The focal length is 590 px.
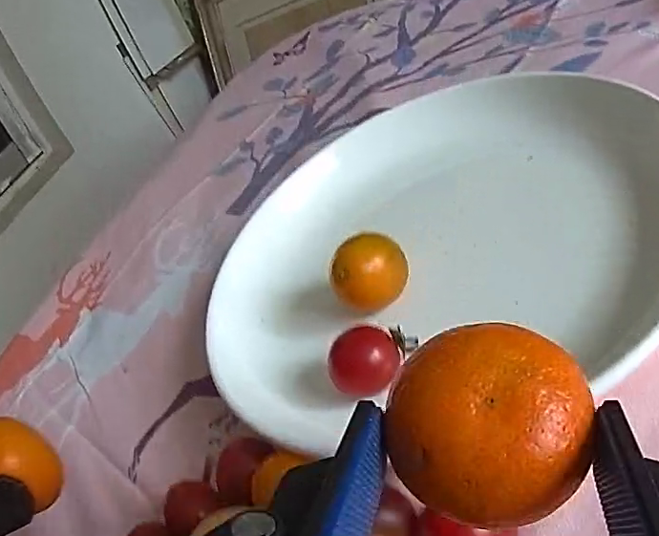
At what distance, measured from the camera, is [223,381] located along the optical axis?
0.849 feet

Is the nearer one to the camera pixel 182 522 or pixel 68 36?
pixel 182 522

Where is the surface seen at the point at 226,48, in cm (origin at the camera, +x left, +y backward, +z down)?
(31.1, -155.1, -59.7)

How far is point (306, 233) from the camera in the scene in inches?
13.92

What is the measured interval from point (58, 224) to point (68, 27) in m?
0.492

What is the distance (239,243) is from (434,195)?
0.117 m

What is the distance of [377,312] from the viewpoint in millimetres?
288

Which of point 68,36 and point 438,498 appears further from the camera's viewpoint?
point 68,36

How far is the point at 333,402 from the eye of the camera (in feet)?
0.828

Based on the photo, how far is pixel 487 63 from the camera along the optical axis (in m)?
0.458

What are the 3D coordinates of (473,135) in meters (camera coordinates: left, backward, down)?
(-0.086, -0.345, -0.081)

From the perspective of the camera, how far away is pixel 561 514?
17.5 centimetres

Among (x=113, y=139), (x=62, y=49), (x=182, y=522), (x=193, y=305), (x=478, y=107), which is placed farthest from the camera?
(x=113, y=139)

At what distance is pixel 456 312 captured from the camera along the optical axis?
263mm

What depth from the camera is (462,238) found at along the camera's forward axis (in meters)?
0.298

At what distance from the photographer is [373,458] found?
109 millimetres

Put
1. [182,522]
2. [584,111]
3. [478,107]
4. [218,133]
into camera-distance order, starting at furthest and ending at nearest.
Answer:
[218,133]
[478,107]
[584,111]
[182,522]

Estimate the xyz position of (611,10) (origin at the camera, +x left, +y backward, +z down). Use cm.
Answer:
(-23.0, -42.9, -22.6)

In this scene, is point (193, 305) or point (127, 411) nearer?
point (127, 411)

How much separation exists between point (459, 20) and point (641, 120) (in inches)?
13.78

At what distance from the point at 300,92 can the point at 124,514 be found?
1.482 feet

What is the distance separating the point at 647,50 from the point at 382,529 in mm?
369
